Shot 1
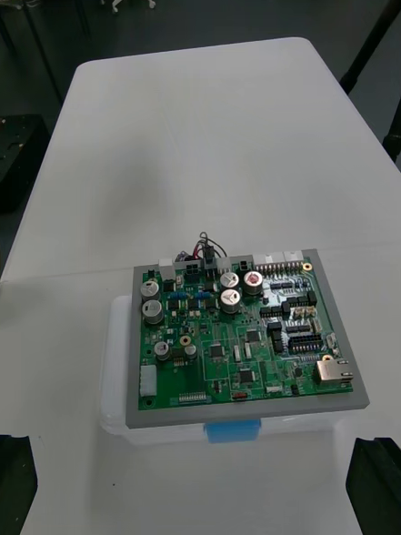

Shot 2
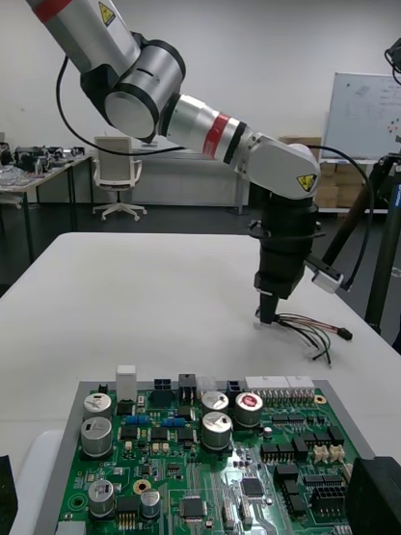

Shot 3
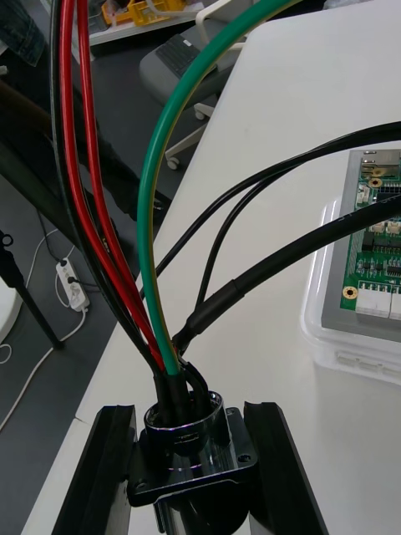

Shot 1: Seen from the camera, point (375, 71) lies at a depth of 255 cm.
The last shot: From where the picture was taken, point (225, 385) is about 36 cm away.
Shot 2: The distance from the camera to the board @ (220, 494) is 20 cm.
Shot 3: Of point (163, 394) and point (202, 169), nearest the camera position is point (163, 394).
